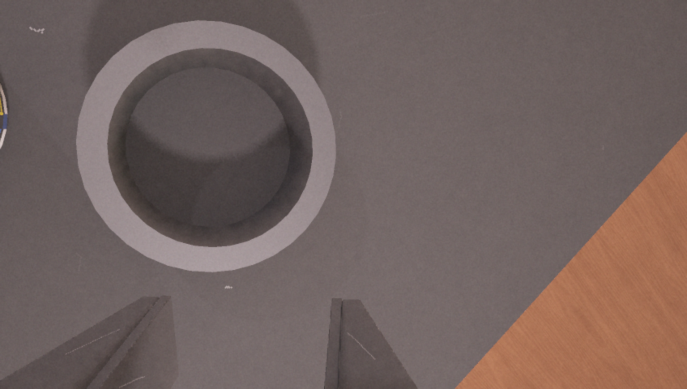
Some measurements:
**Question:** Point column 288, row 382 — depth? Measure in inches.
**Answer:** 9.9 inches

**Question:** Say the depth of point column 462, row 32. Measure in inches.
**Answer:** 10.2 inches

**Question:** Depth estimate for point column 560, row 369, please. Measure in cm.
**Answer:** 112.5 centimetres

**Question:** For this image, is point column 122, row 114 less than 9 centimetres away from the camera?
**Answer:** no

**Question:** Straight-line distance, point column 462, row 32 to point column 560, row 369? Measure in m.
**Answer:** 1.099 metres

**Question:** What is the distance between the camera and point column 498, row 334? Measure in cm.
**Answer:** 28.8 centimetres

